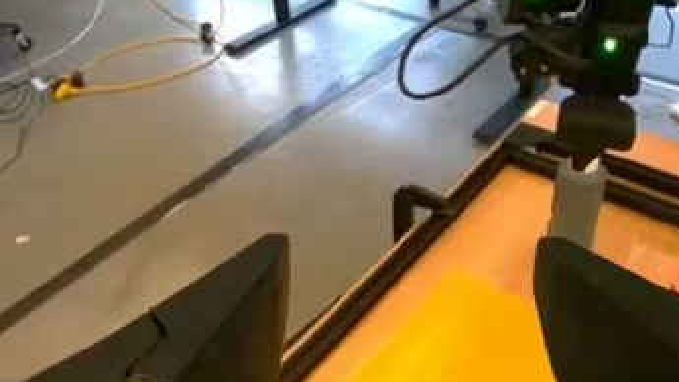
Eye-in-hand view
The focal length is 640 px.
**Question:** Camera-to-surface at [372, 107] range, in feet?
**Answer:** 8.6 ft

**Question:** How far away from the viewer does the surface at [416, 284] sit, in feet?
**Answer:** 2.4 ft

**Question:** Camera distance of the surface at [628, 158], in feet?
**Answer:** 2.8 ft

